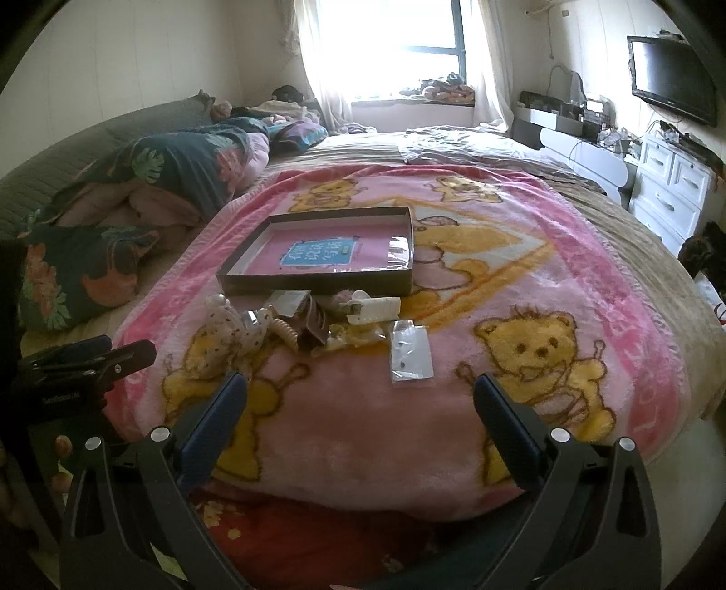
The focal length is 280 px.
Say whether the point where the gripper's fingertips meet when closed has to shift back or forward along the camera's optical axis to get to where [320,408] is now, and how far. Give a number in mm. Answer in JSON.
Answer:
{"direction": "forward", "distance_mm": 127}

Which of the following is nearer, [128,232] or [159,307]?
[159,307]

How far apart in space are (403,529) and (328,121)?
2.99 meters

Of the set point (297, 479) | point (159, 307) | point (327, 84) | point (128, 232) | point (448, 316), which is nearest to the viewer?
point (297, 479)

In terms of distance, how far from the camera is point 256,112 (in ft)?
6.05

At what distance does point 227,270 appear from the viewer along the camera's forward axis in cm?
43.3

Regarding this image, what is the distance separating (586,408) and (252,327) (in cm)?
38.6

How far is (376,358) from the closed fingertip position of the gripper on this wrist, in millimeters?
166

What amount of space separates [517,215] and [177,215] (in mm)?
869

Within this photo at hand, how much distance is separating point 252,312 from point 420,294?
22.3 cm

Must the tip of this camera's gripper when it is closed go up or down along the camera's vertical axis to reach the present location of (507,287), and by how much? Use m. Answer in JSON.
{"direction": "up", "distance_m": 0.051}

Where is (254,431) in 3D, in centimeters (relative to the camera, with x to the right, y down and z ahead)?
(-11.0, 13.9, 25.2)

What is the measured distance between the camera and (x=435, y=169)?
79.2 cm

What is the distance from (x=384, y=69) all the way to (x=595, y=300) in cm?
321.7

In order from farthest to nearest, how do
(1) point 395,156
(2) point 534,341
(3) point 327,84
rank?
(3) point 327,84 > (1) point 395,156 > (2) point 534,341

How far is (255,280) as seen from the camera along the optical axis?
389mm

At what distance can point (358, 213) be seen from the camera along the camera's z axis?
0.54 metres

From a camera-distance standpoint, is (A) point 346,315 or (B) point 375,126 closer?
(A) point 346,315

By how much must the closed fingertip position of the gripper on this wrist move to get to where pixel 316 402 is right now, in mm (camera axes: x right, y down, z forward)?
(-45, 67, 132)

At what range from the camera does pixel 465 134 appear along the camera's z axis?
144.8 cm

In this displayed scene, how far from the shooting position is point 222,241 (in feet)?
1.95

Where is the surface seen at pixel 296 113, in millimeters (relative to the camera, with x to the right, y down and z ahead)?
(-561, -1613, 2002)

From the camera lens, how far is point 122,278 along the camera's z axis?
0.45m

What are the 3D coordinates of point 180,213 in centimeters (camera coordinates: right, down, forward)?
(-49.7, -23.3, 62.7)

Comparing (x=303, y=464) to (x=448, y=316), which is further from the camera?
(x=448, y=316)

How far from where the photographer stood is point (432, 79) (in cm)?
219.1

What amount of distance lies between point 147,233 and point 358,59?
302.8cm
